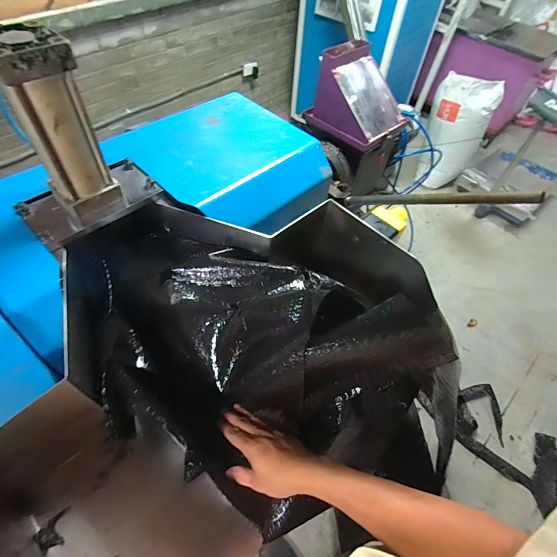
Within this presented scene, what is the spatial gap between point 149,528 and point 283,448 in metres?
0.311

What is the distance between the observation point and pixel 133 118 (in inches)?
79.79

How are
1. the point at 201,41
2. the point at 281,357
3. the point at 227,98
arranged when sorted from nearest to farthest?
1. the point at 281,357
2. the point at 227,98
3. the point at 201,41

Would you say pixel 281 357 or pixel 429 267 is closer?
pixel 281 357

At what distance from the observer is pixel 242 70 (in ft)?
7.845

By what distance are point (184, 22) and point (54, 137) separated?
1.857 metres

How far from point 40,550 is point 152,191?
23.67 inches

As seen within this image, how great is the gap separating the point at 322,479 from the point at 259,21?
8.587 feet

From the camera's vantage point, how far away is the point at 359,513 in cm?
42.4

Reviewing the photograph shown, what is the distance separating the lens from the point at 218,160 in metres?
0.728

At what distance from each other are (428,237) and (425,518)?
201.5 centimetres

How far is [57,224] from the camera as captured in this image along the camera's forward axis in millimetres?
617

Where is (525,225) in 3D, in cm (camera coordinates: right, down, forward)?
(169.6, -36.4, 231.8)

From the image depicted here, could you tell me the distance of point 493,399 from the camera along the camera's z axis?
1.619 m

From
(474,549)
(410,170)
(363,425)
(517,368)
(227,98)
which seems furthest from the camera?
(410,170)

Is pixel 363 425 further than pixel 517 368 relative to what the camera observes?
No

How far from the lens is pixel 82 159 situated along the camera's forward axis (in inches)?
21.59

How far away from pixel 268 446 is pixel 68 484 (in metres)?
0.359

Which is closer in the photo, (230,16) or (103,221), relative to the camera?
(103,221)

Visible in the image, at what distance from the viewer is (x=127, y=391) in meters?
0.562

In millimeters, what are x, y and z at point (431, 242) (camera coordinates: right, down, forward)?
(977, -233, 2157)

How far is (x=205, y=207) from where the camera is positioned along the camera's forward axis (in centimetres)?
66.2

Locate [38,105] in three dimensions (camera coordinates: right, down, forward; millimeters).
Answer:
(-327, -236, 461)
